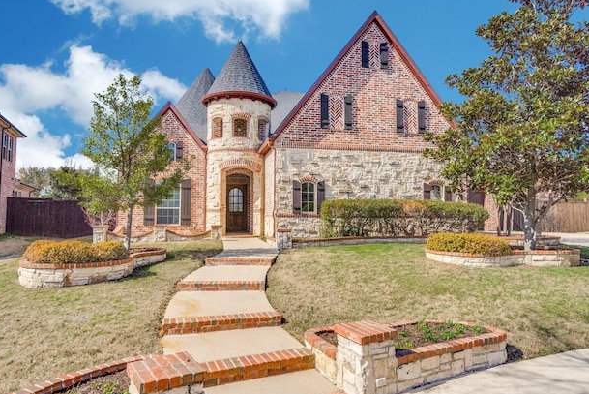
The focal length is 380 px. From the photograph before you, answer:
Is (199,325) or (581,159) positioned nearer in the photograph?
(199,325)

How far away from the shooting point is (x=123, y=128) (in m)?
10.5

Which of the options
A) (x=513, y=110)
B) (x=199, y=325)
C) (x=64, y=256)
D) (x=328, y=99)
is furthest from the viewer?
(x=328, y=99)

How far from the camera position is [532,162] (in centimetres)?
963

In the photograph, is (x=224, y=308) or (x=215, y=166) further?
(x=215, y=166)

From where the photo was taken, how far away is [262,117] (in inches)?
656

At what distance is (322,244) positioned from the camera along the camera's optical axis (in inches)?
472

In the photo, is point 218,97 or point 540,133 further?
point 218,97

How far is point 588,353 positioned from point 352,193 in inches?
391

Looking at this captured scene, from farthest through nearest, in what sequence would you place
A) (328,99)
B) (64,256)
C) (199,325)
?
(328,99) > (64,256) > (199,325)

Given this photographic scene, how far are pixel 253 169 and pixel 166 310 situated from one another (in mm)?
10580

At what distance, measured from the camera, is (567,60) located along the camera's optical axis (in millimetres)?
9986

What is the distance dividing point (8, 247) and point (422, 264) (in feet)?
54.5

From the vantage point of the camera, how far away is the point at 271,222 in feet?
49.5

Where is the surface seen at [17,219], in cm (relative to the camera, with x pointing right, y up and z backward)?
(-1550, -124, -2120)

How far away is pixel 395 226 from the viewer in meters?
13.4

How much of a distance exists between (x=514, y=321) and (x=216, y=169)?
505 inches

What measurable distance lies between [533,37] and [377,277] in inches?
294

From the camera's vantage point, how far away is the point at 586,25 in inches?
390

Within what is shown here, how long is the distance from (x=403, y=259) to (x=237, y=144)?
9331 millimetres

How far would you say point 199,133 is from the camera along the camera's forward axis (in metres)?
18.6

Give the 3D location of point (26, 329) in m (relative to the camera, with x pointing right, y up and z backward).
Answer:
(-4.07, -2.01, -5.75)

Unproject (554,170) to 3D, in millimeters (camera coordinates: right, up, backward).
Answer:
(6675, 671, -9548)
